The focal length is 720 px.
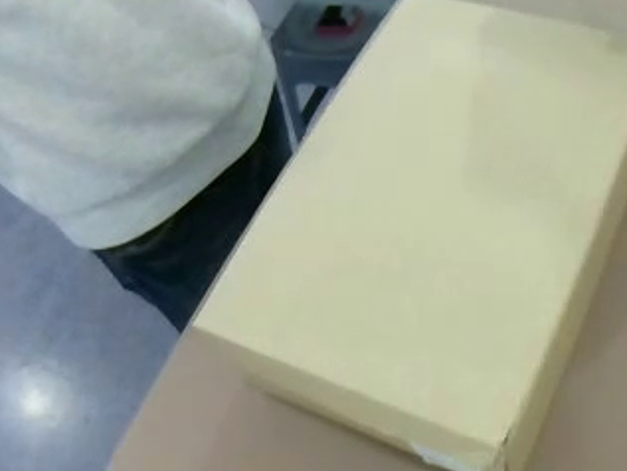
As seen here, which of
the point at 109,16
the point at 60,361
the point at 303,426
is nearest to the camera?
the point at 303,426

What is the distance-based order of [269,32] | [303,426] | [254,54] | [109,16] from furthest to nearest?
1. [269,32]
2. [254,54]
3. [109,16]
4. [303,426]

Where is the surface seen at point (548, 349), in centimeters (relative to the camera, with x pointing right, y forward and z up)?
(13.5, 39.2, -6.4)

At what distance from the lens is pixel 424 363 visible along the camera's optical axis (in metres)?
0.406

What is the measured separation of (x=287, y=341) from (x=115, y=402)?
1447 mm

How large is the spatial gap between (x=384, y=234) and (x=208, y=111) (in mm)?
303

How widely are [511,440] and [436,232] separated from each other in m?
0.143

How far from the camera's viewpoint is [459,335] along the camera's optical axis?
1.344 ft

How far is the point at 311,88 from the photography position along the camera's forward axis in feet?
5.570

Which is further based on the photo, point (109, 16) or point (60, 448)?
point (60, 448)

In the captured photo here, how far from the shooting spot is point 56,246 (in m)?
2.098

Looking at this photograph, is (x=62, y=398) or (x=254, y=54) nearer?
(x=254, y=54)

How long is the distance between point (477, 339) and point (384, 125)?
183 millimetres

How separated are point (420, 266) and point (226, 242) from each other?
43.5 centimetres

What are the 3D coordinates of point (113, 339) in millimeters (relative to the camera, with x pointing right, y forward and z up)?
(-536, 1858, -264)

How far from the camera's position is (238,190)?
32.66 inches

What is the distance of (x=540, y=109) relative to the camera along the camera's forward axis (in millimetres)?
487

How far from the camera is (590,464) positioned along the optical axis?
0.460 m

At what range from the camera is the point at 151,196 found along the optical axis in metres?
0.717

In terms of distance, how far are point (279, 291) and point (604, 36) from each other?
0.313 metres

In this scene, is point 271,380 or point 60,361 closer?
point 271,380

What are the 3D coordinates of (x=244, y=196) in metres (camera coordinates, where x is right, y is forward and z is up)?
(-0.081, 0.843, 0.046)

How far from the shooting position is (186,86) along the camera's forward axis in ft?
2.175
